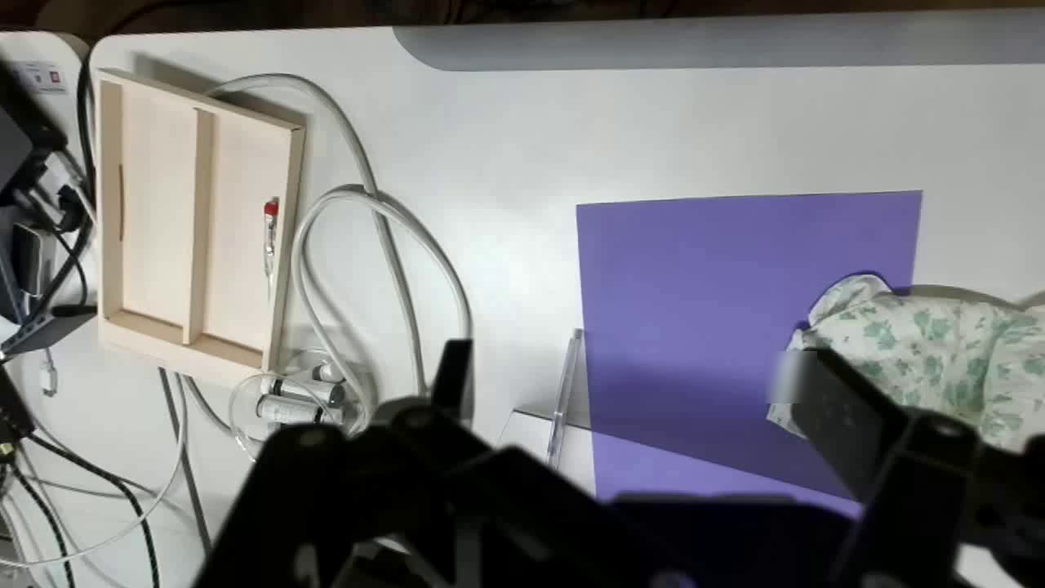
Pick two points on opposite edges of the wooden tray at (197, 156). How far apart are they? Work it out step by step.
Real size ≈ 19.9 cm
Opposite edges: (100, 221), (290, 241)
Apparent size = √((290 - 100)² + (241 - 221)²) = 191 px
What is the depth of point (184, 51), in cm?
54.7
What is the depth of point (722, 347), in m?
0.523
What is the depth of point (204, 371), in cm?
63.9
